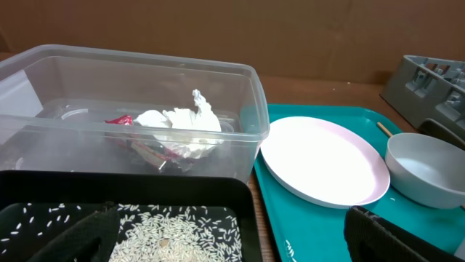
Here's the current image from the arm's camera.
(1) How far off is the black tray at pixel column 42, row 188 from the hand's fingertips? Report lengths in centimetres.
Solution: Distance is 24.8 centimetres.
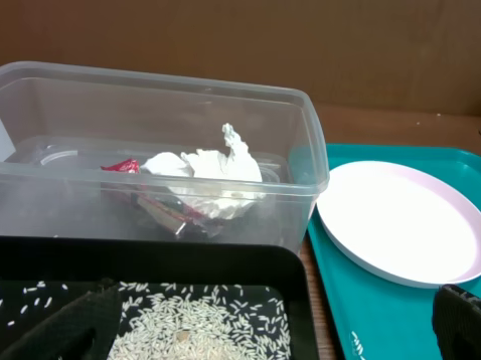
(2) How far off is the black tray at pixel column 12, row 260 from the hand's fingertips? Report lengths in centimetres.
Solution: Distance is 24.9 centimetres.
